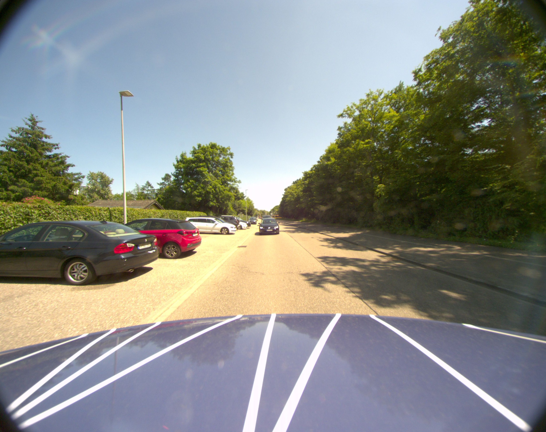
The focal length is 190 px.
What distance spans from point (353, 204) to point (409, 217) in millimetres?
10195

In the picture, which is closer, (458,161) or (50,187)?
(458,161)

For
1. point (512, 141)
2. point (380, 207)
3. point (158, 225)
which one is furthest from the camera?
point (380, 207)

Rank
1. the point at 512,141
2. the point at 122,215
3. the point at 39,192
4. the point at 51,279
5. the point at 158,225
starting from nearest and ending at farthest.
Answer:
the point at 51,279, the point at 158,225, the point at 512,141, the point at 122,215, the point at 39,192

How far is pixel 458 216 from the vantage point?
10.5 metres

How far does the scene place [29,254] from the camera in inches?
164

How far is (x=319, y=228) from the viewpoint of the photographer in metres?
21.0

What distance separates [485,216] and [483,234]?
2.79 ft

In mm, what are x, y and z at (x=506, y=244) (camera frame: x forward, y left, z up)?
(7475, -9056, -1033)

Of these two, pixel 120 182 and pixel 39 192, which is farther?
pixel 39 192

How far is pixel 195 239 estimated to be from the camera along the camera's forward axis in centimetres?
795

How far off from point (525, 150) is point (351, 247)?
8.63 m

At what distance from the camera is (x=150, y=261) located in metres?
5.15

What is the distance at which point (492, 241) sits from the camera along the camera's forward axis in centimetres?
796

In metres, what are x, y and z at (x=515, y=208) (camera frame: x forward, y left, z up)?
(8.62, -10.88, 0.42)

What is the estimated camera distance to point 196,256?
27.1ft

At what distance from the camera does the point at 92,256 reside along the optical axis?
4224 mm

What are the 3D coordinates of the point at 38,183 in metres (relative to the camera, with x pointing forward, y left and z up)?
(18.56, 22.76, 3.31)

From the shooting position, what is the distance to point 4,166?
710 inches

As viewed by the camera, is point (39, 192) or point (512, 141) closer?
point (512, 141)

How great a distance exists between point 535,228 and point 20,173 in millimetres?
37403

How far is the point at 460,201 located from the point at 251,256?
11627mm

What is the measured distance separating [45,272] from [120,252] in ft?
4.67
